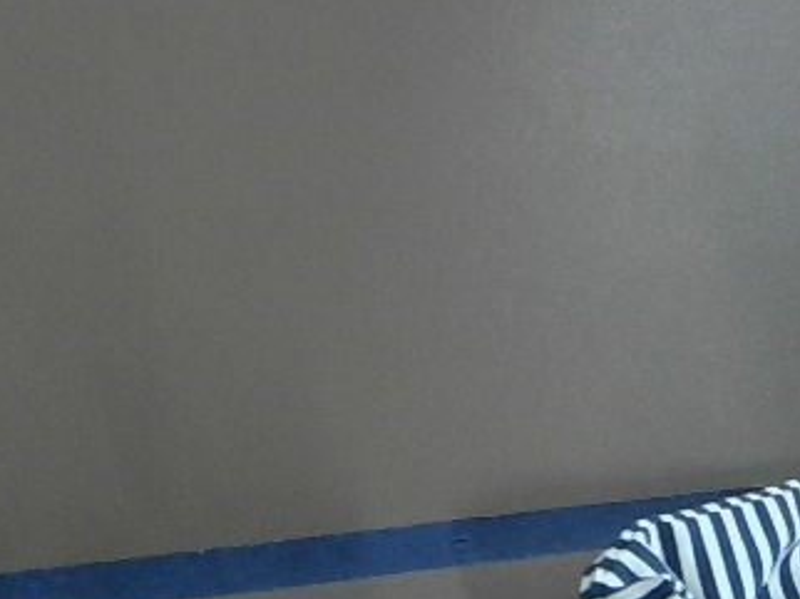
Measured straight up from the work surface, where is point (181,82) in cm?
0.0 centimetres

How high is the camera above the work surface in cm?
26.0 centimetres

